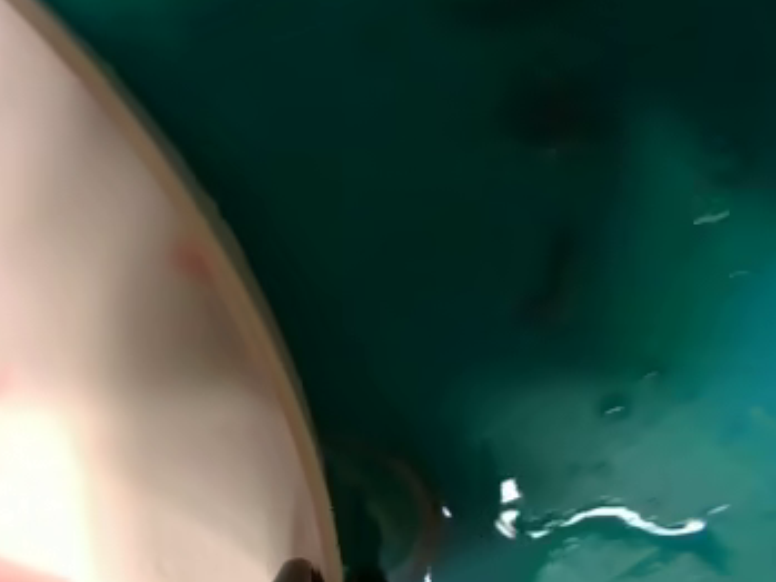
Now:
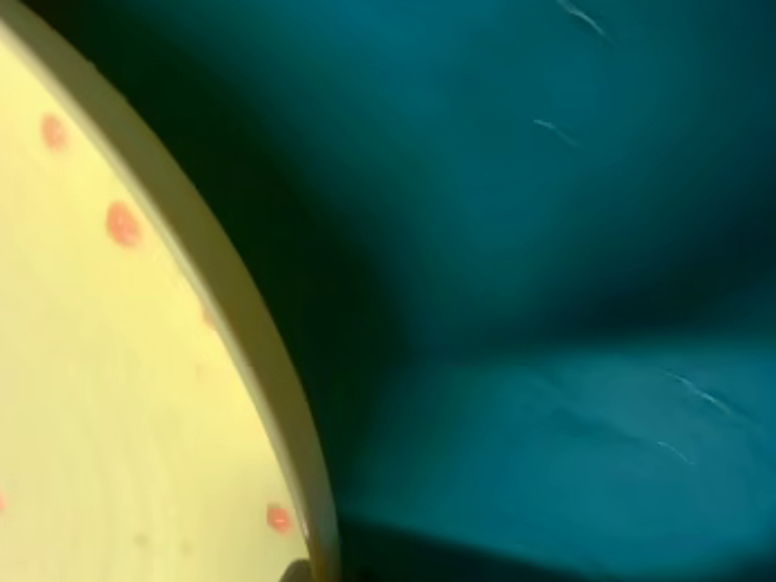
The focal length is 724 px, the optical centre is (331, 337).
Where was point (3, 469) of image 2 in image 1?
out of view
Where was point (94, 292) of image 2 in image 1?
out of view
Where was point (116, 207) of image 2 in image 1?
out of view
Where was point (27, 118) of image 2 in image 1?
out of view
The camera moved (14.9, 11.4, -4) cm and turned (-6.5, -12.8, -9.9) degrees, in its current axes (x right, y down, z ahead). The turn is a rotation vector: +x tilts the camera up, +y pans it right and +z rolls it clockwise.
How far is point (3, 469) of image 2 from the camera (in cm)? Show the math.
Same point in image 1: out of view, so can't triangulate
Depth ~ 15.6 cm
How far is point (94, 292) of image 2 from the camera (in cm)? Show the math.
Same point in image 1: out of view, so can't triangulate
Depth ~ 12.2 cm
